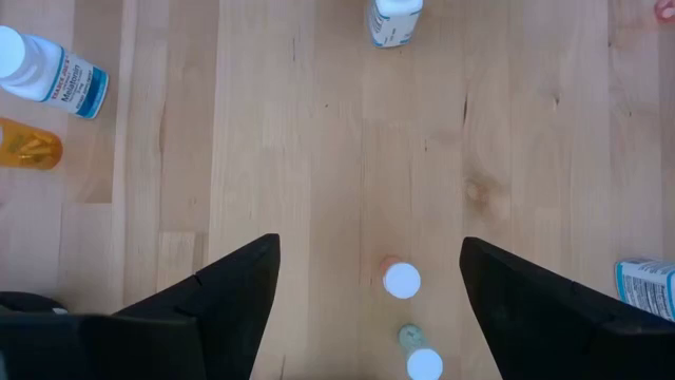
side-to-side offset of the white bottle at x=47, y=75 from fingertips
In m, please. To be in line with the white bottle at x=47, y=75, the fingertips should slide 0.239 metres left.
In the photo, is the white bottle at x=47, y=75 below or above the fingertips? The white bottle at x=47, y=75 appears above the fingertips in the photo.
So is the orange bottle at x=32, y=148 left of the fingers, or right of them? Aligning the TCP with the orange bottle at x=32, y=148 requires a shift to the left.
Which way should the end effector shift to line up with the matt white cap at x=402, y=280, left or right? Relative to the gripper, the matt white cap at x=402, y=280 is on the right.
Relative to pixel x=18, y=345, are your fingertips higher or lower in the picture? The fingertips are higher in the picture.
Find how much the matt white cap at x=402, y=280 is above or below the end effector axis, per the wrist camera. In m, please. The TCP, moving up or down in the tool frame to center on the matt white cap at x=402, y=280, needs to go 0.092 metres down.
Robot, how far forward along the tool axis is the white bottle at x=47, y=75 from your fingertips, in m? The remaining forward travel before the fingers are even with the white bottle at x=47, y=75 is 0.181 metres.
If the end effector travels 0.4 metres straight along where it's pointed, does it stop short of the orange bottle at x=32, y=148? No
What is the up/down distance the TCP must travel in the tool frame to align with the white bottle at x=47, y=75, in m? The up/down offset of the white bottle at x=47, y=75 from the tool axis, in the end effector's frame, is 0.052 metres up.
